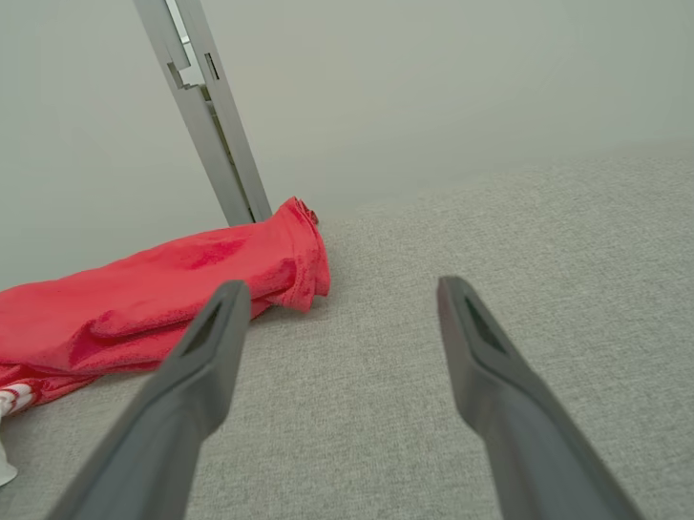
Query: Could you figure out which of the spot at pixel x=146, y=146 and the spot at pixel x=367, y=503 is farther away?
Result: spot at pixel x=146, y=146
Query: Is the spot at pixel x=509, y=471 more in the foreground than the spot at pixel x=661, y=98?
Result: yes
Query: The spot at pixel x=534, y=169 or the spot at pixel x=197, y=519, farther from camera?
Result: spot at pixel x=534, y=169
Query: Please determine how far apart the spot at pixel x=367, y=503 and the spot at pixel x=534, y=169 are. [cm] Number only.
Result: 34.4
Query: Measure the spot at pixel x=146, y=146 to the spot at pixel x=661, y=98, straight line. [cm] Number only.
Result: 74.4
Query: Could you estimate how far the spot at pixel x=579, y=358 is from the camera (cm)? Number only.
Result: 23.4
